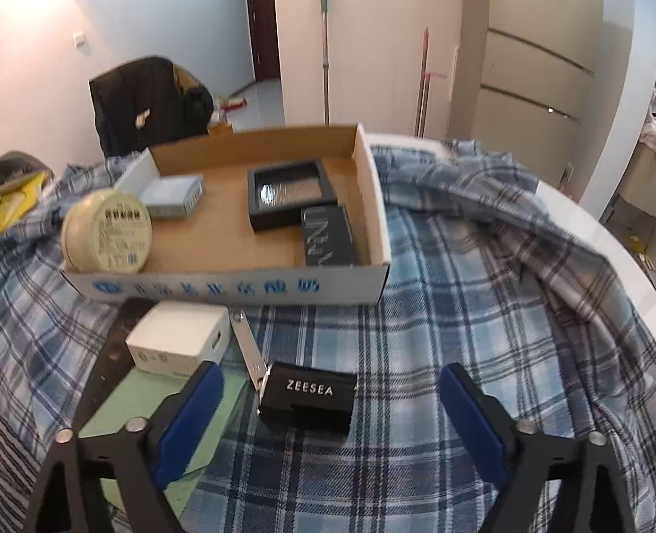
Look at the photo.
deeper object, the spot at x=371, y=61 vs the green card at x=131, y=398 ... spot at x=371, y=61
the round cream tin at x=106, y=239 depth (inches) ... 6.2
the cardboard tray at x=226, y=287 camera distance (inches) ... 6.4
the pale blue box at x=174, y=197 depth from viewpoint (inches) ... 9.1
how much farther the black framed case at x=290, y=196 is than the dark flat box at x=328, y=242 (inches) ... 1.7
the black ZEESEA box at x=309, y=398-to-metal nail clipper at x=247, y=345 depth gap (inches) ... 1.7
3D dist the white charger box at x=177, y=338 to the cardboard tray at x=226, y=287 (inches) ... 1.7
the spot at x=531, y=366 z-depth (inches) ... 5.7
